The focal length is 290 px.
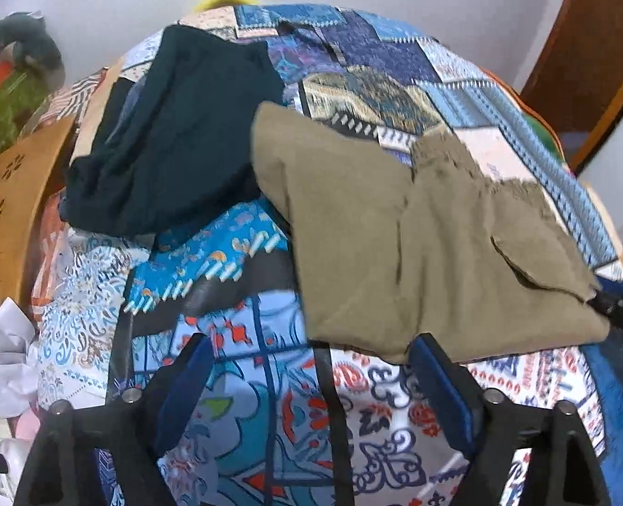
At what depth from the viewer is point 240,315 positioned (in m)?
0.144

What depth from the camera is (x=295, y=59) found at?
468 millimetres

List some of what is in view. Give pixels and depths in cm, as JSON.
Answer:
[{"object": "bedspread", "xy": [264, 427], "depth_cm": 11.0}, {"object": "dark teal garment", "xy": [171, 138], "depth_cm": 27.7}, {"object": "pants", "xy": [403, 241], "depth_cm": 15.1}]

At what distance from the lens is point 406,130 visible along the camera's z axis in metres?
0.295

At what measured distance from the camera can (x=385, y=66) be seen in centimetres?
46.1

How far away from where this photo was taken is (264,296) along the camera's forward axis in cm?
14.4

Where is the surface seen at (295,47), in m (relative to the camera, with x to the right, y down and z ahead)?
(-0.033, -0.420, 0.473)

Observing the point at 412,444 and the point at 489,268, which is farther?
the point at 489,268

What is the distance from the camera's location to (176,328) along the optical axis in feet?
0.531

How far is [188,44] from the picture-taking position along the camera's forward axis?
0.977ft

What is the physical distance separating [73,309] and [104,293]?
0.042m

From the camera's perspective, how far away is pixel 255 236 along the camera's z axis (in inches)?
6.75

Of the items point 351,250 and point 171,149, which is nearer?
point 351,250

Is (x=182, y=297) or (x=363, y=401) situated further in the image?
(x=182, y=297)

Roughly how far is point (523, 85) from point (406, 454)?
2.586 metres

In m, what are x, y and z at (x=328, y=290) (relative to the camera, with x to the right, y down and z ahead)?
(0.008, 0.017, 0.128)

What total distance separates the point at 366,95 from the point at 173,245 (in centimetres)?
28.2

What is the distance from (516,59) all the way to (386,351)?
248.3 centimetres
